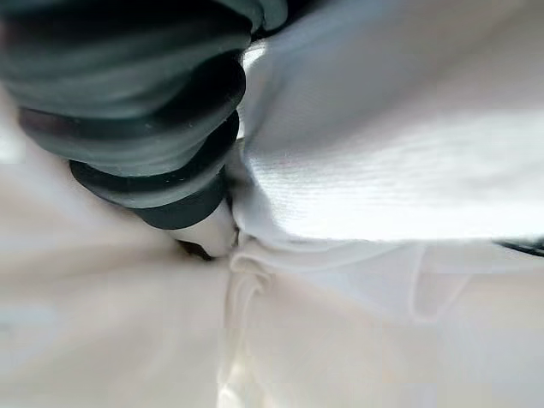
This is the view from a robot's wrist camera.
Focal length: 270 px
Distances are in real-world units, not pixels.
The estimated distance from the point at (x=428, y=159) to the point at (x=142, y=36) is 5.8 cm.
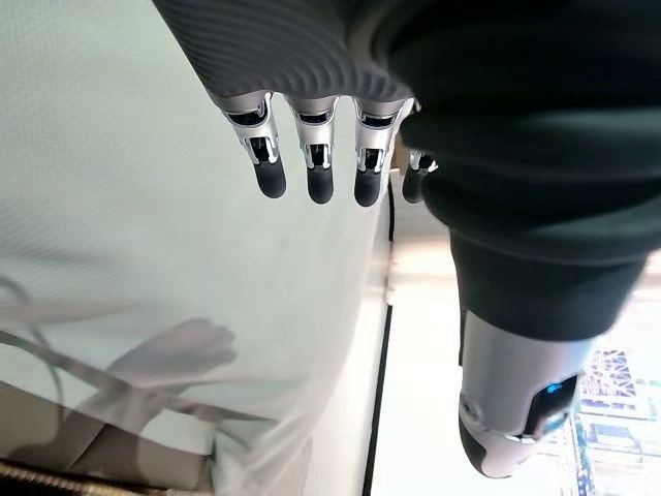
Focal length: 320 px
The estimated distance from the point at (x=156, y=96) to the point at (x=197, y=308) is 16.0 cm.
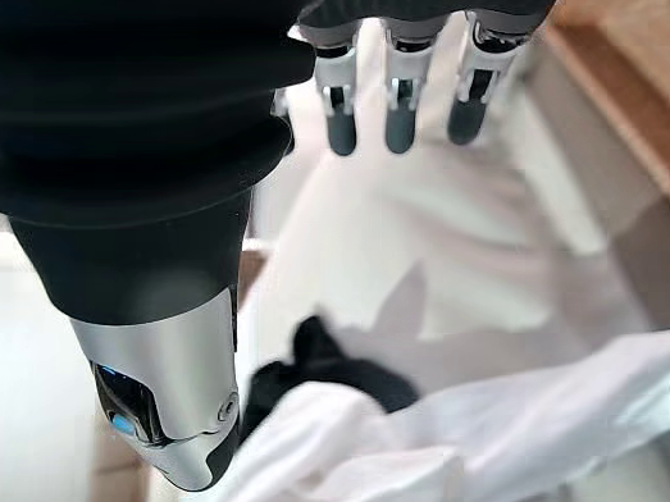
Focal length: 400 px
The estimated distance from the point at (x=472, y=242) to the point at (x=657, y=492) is 22.2 cm.
